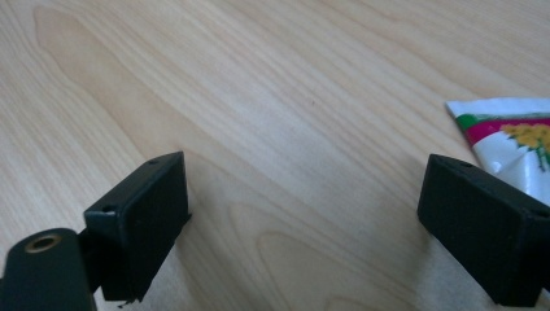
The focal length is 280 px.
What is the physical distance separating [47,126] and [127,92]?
3.5 cm

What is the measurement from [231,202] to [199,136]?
32mm

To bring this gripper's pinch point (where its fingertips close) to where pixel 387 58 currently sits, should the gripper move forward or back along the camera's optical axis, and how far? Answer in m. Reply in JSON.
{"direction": "forward", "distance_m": 0.024}

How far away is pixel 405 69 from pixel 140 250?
13.2 centimetres

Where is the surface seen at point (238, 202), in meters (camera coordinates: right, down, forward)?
(-0.013, 0.017, 0.103)

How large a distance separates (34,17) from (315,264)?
18.9 centimetres

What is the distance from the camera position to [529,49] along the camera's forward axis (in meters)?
0.140

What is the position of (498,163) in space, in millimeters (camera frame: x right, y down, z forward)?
(83, 3, 103)

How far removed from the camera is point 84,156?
11.1cm

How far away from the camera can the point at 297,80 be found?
130 mm

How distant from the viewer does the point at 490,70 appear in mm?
133

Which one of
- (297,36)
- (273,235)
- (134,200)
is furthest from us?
(297,36)

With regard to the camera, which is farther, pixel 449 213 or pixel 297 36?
pixel 297 36

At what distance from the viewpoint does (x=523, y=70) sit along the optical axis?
133mm

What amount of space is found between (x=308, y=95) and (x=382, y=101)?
1.29 inches

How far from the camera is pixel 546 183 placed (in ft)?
0.306

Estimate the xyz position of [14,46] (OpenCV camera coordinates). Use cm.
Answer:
(-12.9, -5.5, 14.0)

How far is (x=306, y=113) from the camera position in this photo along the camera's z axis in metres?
0.121

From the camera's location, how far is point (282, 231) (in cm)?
9.8

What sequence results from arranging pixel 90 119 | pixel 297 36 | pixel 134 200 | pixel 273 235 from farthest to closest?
pixel 297 36, pixel 90 119, pixel 273 235, pixel 134 200

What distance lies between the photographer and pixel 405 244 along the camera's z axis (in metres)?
0.096

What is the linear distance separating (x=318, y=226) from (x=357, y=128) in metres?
0.045

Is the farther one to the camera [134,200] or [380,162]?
[380,162]

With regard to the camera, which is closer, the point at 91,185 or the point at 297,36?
the point at 91,185

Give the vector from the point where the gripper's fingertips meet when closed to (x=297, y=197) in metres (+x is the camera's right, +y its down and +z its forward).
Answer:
(0.000, 0.009, -0.009)

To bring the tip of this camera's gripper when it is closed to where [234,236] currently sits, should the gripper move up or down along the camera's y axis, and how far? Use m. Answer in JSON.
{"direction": "down", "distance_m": 0.021}

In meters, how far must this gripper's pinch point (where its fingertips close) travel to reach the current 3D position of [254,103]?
0.036
